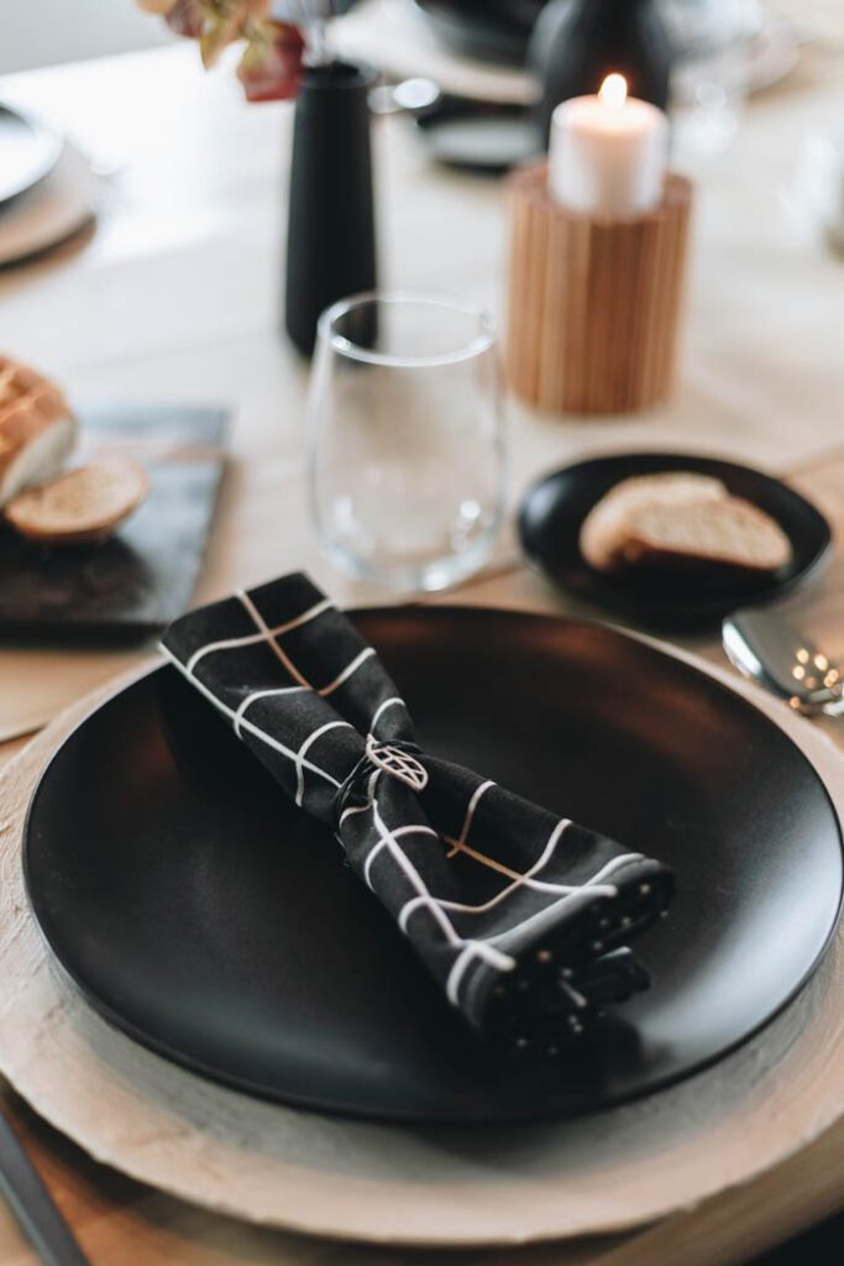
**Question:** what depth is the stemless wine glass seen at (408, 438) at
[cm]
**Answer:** Roughly 106.8 centimeters.

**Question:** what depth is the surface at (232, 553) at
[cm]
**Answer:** Roughly 102.9 centimeters.

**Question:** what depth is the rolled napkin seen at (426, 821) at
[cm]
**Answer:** Roughly 78.9 centimeters.

